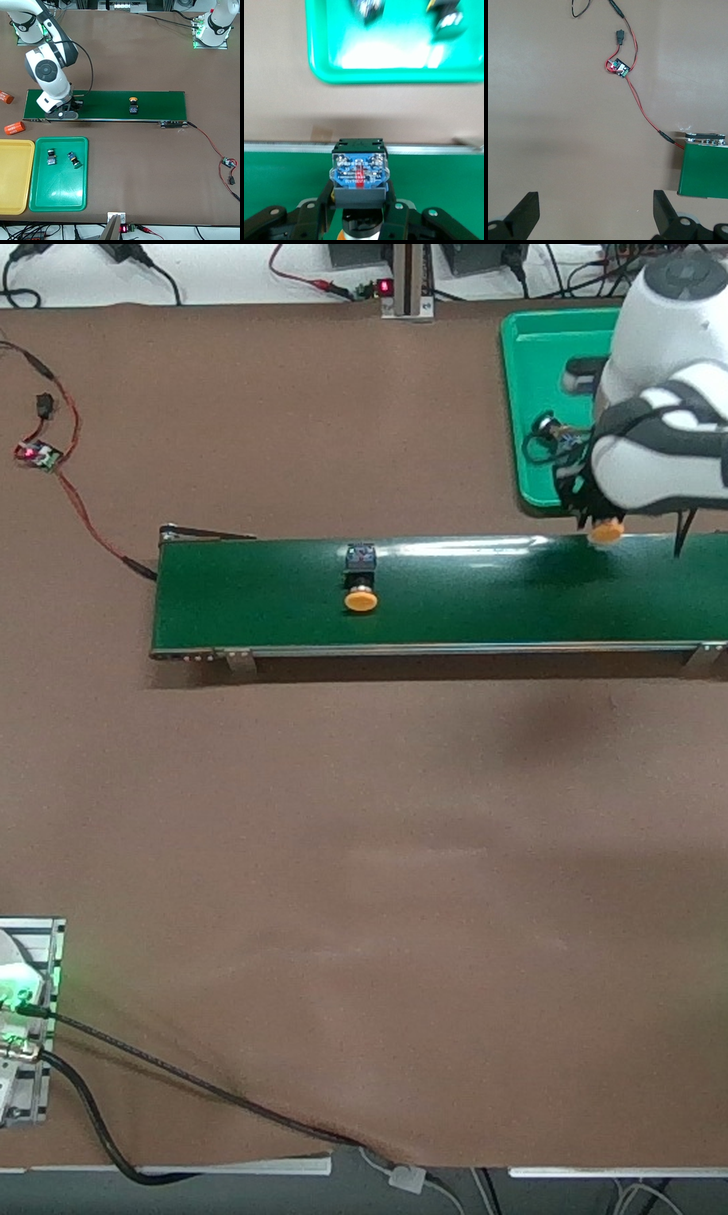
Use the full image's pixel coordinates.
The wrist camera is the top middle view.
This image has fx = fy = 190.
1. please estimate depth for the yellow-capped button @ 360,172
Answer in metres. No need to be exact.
Around 0.13 m
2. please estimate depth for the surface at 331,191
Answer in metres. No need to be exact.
Around 0.14 m
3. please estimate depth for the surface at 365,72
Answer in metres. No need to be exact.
Around 0.25 m
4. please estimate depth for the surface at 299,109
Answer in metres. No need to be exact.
Around 0.28 m
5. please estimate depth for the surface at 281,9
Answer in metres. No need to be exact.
Around 0.26 m
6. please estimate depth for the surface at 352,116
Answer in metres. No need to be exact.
Around 0.28 m
